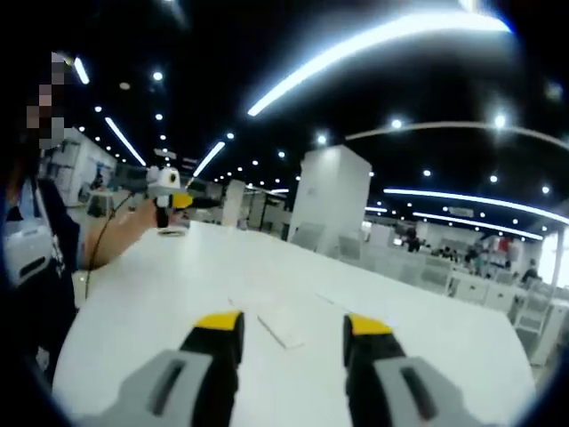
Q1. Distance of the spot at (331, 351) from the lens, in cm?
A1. Around 24.3 centimetres.

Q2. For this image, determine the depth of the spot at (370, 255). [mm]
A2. Around 1192 millimetres.

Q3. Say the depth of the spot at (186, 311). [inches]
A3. Around 10.5 inches.

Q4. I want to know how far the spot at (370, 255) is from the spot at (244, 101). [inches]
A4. Around 116.3 inches.

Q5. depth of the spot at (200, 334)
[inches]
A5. Around 2.9 inches.

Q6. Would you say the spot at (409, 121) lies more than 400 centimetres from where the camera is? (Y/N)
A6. N.

